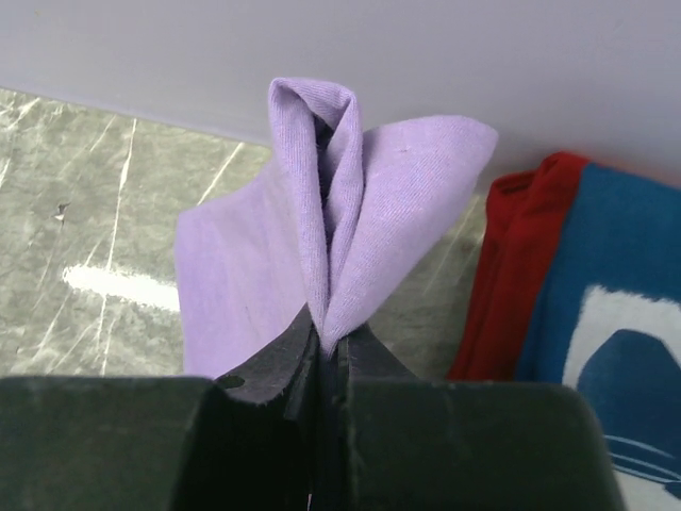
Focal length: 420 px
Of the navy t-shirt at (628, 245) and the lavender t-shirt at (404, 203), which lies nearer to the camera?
lavender t-shirt

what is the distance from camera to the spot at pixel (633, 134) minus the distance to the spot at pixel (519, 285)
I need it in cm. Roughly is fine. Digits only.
-5

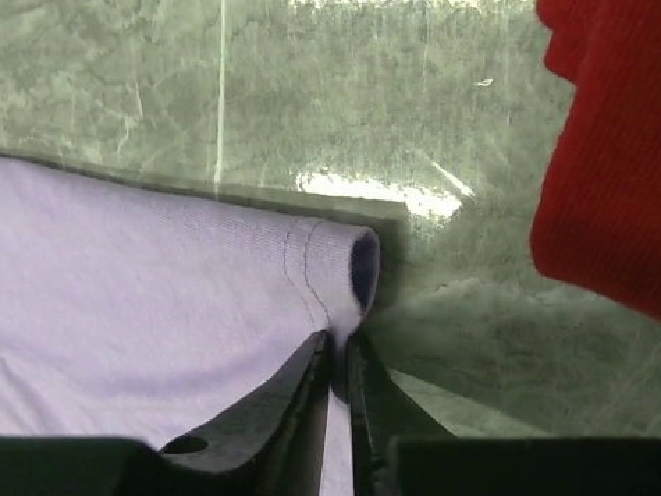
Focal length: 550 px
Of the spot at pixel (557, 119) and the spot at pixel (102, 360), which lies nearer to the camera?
spot at pixel (557, 119)

